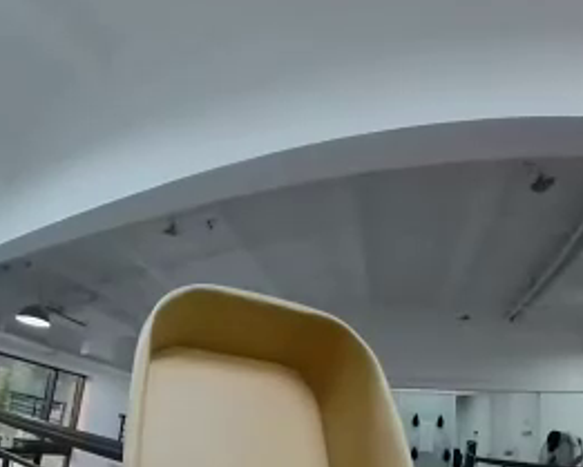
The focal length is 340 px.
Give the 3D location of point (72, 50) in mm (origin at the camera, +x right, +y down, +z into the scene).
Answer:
(-1444, -1501, 2185)

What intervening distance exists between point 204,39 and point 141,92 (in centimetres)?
49.3

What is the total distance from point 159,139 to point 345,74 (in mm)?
890

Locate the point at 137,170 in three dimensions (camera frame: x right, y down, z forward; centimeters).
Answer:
(-72.0, -34.1, 159.7)

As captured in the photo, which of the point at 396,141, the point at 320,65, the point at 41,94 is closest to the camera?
the point at 396,141

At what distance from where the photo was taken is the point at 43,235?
1734 mm

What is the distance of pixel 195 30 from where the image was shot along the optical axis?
211.4cm

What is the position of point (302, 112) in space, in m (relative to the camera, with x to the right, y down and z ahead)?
(0.060, -0.477, 1.456)

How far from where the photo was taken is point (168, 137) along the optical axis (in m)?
1.65

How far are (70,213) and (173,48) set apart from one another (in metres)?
1.27

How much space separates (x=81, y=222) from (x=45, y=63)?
5.175ft

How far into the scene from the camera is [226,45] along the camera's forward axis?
1.90m

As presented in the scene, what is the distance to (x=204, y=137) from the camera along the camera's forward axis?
1556 millimetres

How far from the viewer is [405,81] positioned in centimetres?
140.4

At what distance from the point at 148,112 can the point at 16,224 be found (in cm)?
115.6

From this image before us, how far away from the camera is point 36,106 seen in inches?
96.42

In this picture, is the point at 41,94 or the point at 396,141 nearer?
the point at 396,141

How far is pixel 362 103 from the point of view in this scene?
1.40 metres

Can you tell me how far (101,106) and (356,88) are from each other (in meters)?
1.64

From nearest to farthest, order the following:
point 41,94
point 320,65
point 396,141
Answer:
1. point 396,141
2. point 320,65
3. point 41,94

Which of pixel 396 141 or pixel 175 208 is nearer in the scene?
pixel 396 141

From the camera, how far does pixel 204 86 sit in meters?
1.77
